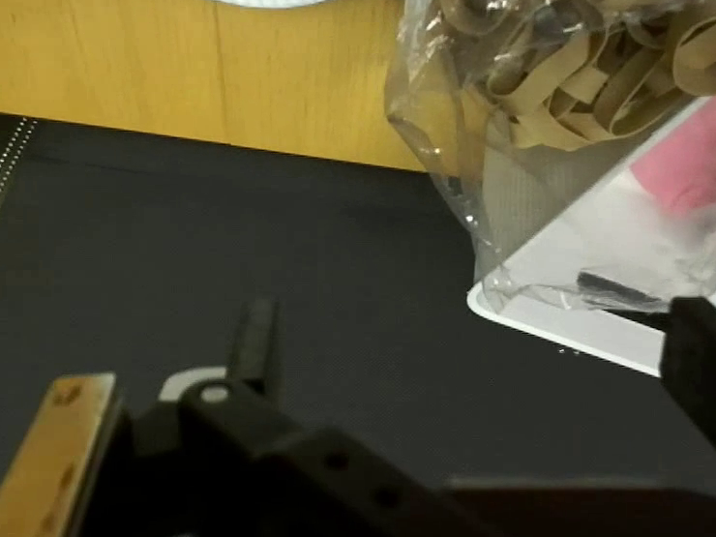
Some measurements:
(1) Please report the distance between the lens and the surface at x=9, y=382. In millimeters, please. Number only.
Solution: 545
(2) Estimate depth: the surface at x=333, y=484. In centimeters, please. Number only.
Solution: 8.7
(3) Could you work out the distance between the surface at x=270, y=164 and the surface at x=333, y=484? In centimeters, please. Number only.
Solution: 54.1
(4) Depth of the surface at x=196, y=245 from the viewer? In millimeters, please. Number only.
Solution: 601
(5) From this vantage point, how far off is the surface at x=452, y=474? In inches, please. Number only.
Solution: 20.9
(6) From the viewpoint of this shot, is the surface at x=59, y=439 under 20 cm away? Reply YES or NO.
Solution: YES
